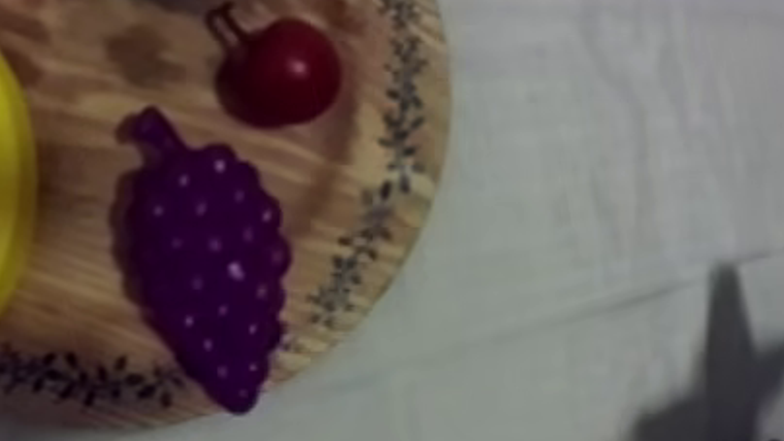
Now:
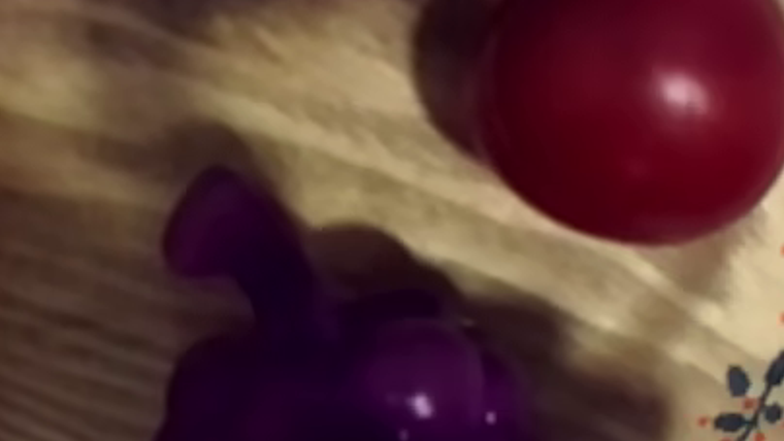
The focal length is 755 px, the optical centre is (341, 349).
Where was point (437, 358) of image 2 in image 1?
[233, 153]
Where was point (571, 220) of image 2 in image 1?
[274, 123]
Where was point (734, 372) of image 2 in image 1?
[363, 192]
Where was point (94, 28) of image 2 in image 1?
[102, 83]
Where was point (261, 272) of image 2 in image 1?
[172, 145]
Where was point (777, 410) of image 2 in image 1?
[392, 209]
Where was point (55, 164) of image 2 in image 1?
[84, 133]
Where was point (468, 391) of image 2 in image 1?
[245, 163]
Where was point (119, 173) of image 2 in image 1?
[109, 136]
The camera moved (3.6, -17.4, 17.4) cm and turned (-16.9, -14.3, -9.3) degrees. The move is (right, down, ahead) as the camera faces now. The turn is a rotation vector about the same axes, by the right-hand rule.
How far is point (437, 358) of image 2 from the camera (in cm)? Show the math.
In image 1: (233, 153)
Lens distortion: small
Corrected for the turn = (233, 153) rotated by (16.9, 14.3, 9.3) degrees = (479, -115)
Parallax in y = -115 - 358 = -473 px
Pixels from centre = -115 - 349 = -464 px
Depth = (focal length * move down - pixels from centre * move ahead) / parallax = (755 * (-17.4) - (-464) * 17.4) / (-473) = (-13137 - (-8073.6)) / (-473) = -5063.4 / (-473) = 10.7 cm
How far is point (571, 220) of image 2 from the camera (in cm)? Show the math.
In image 1: (274, 123)
Lens distortion: too large to triangulate
Estimated depth ~ 10.2 cm
